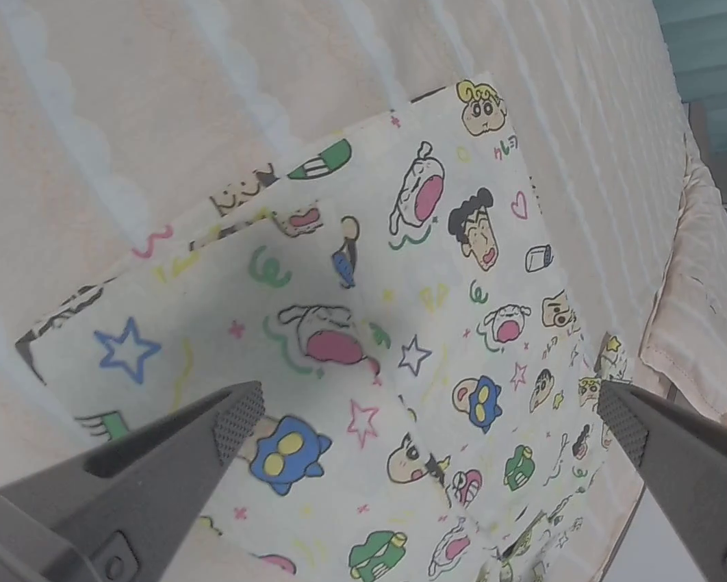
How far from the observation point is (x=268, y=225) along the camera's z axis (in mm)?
161

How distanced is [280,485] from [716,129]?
1862 mm

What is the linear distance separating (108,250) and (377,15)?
0.191 m

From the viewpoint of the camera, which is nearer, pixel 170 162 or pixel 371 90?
pixel 170 162

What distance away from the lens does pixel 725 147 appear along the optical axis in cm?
93.9

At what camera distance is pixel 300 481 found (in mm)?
187

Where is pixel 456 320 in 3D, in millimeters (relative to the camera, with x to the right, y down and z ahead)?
(64, 21, 244)

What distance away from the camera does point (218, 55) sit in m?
0.140

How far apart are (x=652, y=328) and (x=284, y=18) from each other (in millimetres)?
756

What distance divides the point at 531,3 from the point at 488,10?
89 mm

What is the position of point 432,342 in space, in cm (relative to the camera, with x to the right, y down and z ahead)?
(4.4, 3.5, 23.3)

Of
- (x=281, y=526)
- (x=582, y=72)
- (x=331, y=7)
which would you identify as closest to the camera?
(x=331, y=7)

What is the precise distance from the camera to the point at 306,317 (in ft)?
0.593

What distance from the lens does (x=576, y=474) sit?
394mm

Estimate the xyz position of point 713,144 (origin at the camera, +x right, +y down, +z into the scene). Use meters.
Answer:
(1.527, -0.577, 0.989)

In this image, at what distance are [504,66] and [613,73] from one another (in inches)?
12.64

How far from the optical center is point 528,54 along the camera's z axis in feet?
0.839

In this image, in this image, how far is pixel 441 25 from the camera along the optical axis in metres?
0.199

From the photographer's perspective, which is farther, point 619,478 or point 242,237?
point 619,478

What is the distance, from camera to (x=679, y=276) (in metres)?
0.562

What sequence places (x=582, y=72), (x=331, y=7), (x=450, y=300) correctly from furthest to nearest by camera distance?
(x=582, y=72) → (x=450, y=300) → (x=331, y=7)

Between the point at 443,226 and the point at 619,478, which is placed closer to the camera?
the point at 443,226

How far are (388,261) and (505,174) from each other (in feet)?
0.399
